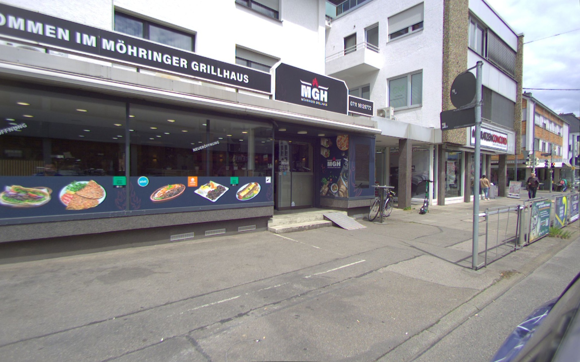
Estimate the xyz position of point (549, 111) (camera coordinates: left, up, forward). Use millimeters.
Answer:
(-32596, 7841, 37091)

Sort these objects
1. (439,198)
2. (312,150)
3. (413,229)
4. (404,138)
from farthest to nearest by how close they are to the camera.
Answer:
(439,198)
(404,138)
(312,150)
(413,229)

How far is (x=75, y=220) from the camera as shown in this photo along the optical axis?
4889mm

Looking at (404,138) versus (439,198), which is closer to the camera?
(404,138)

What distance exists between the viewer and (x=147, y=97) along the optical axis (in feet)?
18.1

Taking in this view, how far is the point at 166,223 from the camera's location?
19.2ft

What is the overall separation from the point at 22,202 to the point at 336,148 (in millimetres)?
7689

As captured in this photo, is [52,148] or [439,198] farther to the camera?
[439,198]

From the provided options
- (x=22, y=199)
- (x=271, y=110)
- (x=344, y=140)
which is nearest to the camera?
(x=22, y=199)

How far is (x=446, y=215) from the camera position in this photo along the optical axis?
1081cm

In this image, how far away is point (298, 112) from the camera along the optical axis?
778cm

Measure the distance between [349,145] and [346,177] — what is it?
960mm

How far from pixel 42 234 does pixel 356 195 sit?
7664mm

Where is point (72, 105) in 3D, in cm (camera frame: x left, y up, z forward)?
(413, 135, 581)

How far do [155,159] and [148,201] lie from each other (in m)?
10.1

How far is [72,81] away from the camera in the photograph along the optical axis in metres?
4.55

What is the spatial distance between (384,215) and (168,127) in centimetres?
691

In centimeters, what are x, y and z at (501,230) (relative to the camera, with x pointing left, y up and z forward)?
(-589, -141, 822)

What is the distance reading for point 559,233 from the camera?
7.73m

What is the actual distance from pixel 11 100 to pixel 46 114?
1385 millimetres

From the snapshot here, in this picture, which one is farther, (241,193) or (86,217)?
(241,193)

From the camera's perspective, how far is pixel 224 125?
27.0 feet

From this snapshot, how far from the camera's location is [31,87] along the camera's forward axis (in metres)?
4.51
